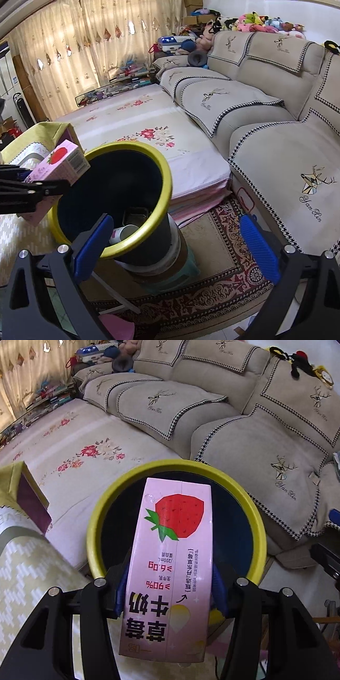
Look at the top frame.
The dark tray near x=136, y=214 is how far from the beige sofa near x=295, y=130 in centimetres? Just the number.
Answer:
77.2
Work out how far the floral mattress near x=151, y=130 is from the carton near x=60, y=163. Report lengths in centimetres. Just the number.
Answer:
109.3
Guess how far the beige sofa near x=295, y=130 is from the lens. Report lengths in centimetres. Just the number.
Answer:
57.7
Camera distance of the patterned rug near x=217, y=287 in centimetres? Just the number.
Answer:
59.6
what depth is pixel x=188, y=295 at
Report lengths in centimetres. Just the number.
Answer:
59.3
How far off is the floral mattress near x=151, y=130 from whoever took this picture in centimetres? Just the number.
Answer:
121.4
